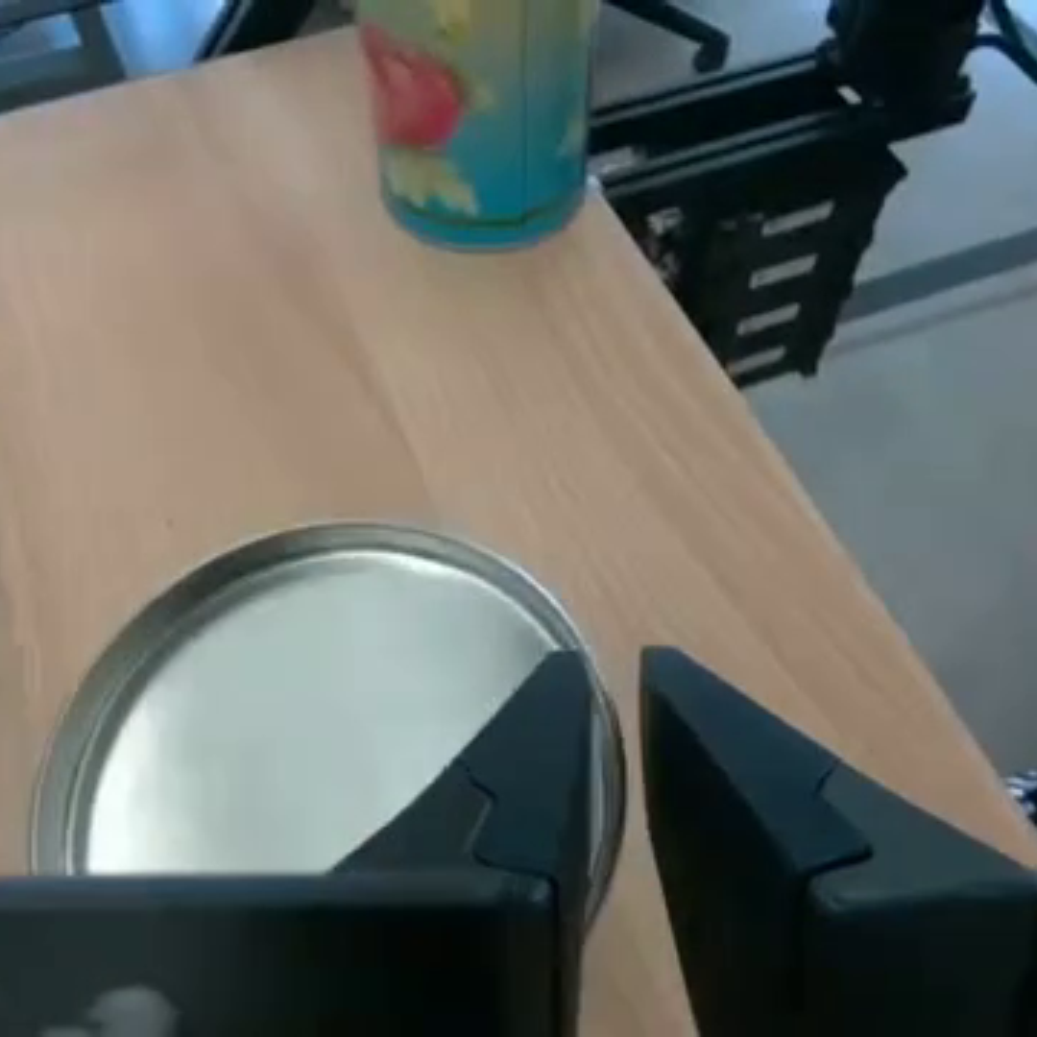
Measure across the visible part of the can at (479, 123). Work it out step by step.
Real size ~ 5.6 cm
Edge pixels: (375, 123), (586, 123)
Size in the image = 586 - 375 = 211 px
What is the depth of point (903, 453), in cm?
137.6
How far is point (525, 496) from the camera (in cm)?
22.7
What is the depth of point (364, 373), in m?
0.25
